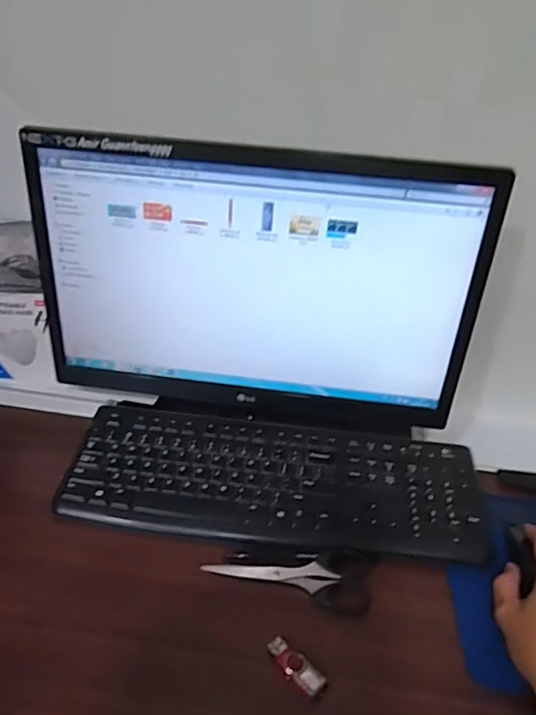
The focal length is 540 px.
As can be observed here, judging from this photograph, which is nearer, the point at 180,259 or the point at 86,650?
the point at 86,650

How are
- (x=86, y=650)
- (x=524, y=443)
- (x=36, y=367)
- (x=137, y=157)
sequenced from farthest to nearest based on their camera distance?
(x=524, y=443), (x=36, y=367), (x=137, y=157), (x=86, y=650)

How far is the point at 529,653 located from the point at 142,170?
528mm

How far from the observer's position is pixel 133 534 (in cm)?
54.0

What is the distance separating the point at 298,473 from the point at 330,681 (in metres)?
0.21

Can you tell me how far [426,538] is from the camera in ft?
1.76

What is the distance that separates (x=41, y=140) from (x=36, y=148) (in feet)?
0.04

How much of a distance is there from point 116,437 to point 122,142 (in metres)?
0.32

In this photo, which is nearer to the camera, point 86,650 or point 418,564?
point 86,650

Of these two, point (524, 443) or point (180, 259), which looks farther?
point (524, 443)

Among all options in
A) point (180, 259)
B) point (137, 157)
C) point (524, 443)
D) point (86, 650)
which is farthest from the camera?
point (524, 443)

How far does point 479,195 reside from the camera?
47.1cm

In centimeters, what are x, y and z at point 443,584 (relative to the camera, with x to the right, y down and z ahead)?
(16.4, 21.3, 50.2)

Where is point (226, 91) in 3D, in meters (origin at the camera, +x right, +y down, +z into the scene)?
(-0.059, -0.384, 0.775)

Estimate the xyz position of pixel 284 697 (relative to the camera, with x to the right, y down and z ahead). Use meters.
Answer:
(0.013, 0.265, 0.419)

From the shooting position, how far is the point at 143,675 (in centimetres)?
43.0

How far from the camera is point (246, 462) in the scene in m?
0.60

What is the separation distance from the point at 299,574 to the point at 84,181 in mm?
422

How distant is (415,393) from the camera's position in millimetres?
583

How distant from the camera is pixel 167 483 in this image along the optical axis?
0.58 m

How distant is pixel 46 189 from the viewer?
51.6 cm

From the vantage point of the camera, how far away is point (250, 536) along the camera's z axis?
0.54 meters

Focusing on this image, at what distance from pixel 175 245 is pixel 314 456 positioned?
277 millimetres
